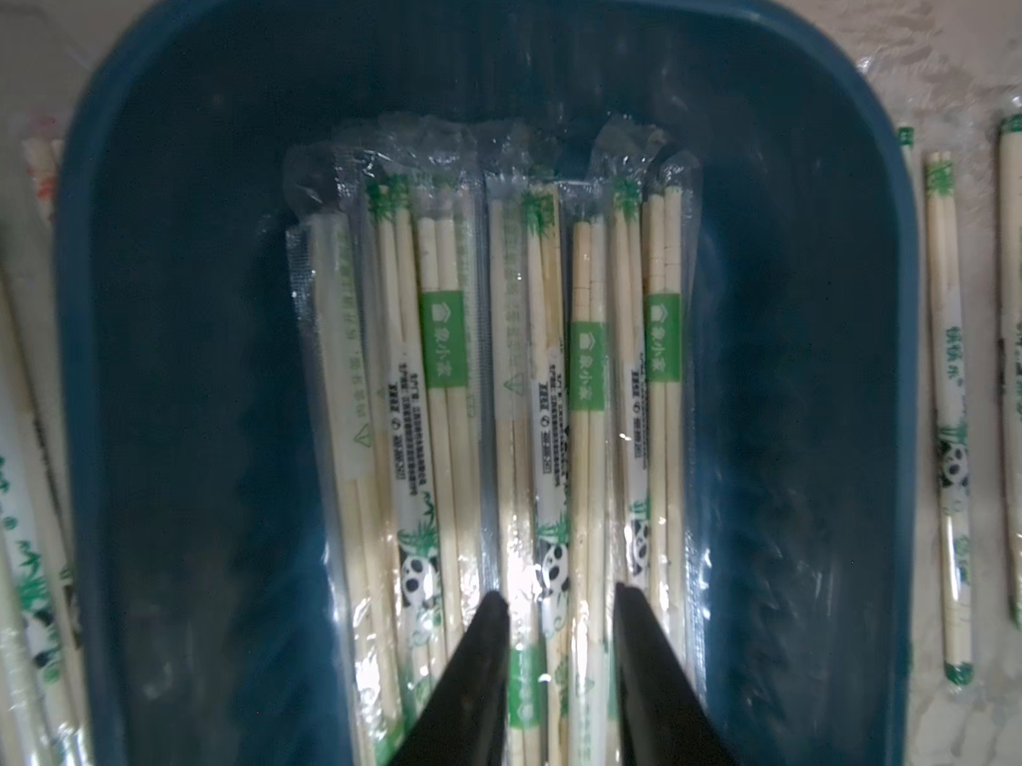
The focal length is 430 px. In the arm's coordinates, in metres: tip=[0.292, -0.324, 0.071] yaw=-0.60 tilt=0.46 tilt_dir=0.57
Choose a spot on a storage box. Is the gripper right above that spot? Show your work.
Storage box: pixel (164, 326)
Spot straight below the gripper: (545, 543)
Offset right in the picture ≈ -0.077 m
Offset up in the picture ≈ 0.059 m
Picture right, in the arm's axes = (cos(yaw), sin(yaw)) = (cos(-0.60), sin(-0.60)) = (0.825, -0.565)
Picture up, in the arm's axes = (-sin(yaw), cos(yaw)) = (0.565, 0.825)
Move = offset right × picture right + offset up × picture up = -0.077 × (0.825, -0.565) + 0.059 × (0.565, 0.825) = (-0.030, 0.092) m
Target = tip + move = (0.292, -0.324) + (-0.030, 0.092) = (0.262, -0.232) m
Length of the move = √((-0.030)² + 0.092²) = 0.097 m
Lined up (within 0.02 m)? 0.097 ≥ 0.02, so no
